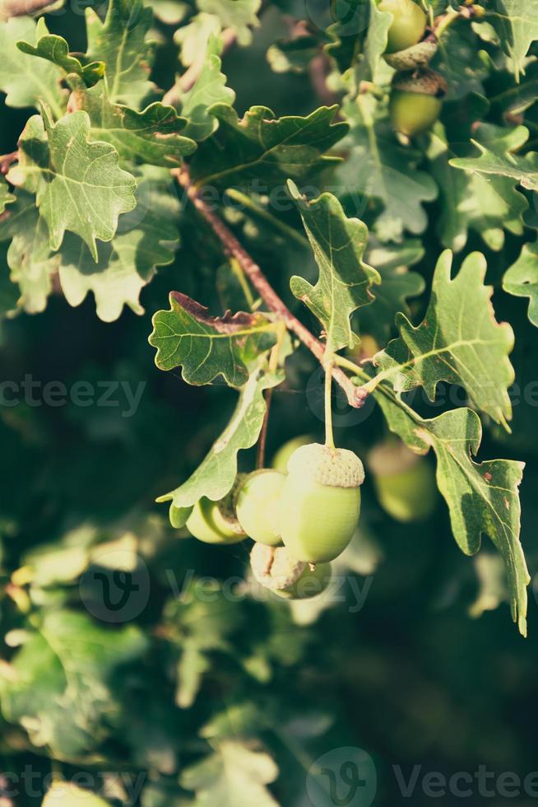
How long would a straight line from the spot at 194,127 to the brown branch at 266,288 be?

1.7 inches.

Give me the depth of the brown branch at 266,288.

14.0 inches.

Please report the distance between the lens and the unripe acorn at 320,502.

12.2 inches.

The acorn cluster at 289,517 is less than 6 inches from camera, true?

No.

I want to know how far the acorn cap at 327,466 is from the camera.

12.3 inches.

